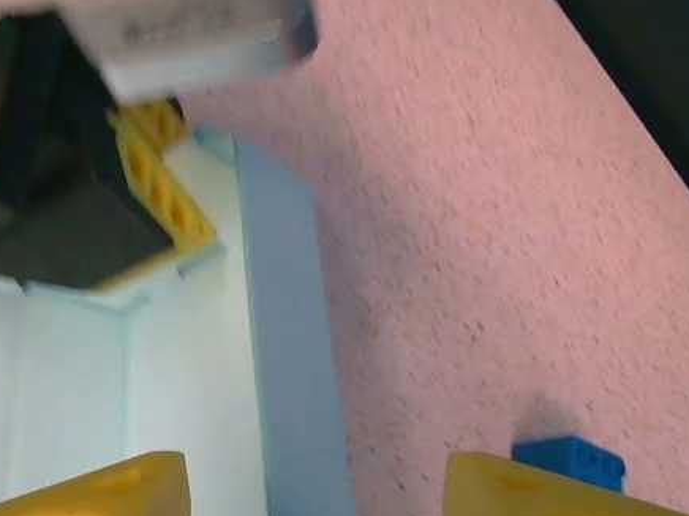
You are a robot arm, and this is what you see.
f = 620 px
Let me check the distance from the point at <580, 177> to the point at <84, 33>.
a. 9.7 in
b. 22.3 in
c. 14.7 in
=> c.
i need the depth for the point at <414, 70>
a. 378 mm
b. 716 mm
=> a.
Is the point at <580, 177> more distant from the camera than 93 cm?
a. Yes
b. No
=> b.
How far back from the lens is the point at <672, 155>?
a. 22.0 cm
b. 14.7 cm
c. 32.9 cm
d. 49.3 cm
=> d.
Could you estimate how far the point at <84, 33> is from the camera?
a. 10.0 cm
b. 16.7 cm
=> a.
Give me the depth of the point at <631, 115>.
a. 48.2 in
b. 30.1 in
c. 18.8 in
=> c.
